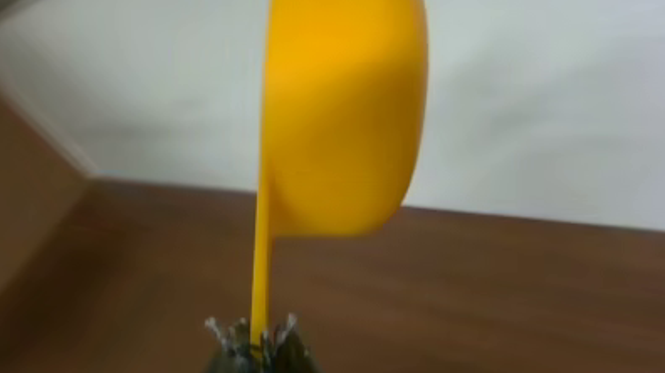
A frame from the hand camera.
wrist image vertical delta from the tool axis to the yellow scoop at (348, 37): up 4.6 cm
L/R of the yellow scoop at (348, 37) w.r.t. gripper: right
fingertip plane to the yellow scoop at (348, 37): 3.8 cm
